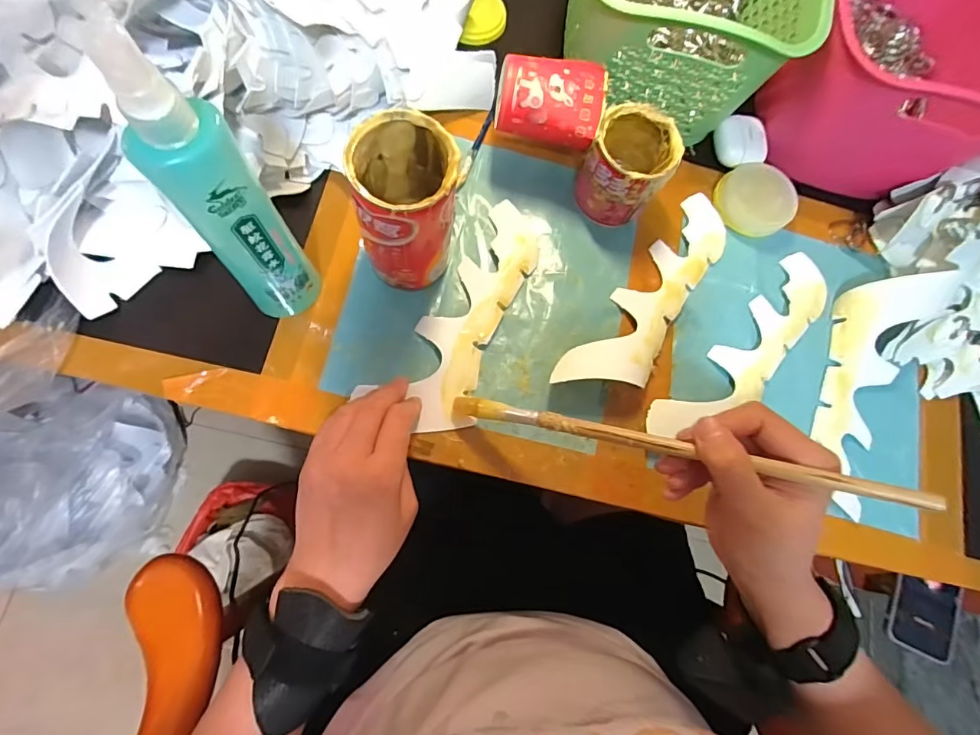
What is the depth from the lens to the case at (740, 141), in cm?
44.6
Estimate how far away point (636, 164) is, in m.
0.358
